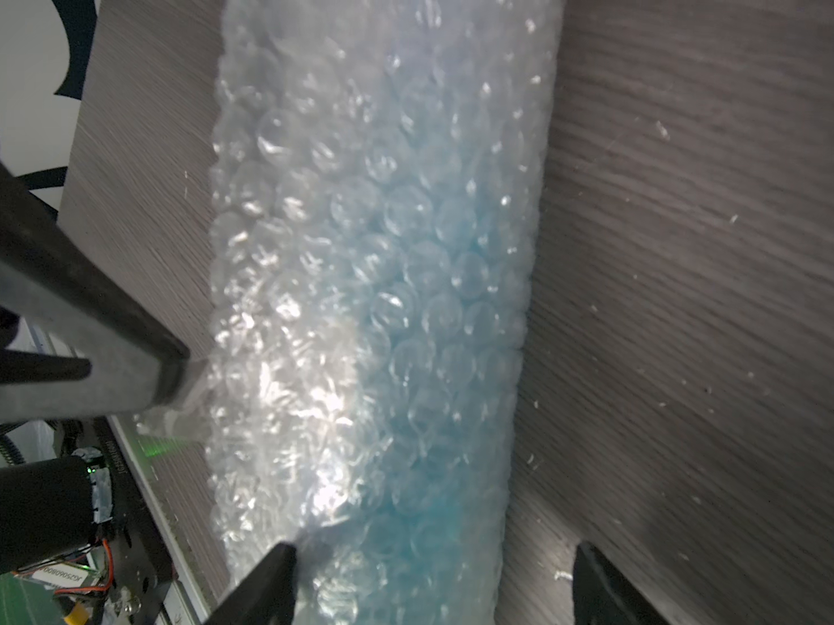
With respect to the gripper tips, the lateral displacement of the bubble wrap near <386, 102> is 11 mm left.
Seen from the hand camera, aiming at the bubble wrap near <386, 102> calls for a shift up.
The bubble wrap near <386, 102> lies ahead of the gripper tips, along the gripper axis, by 20 mm.
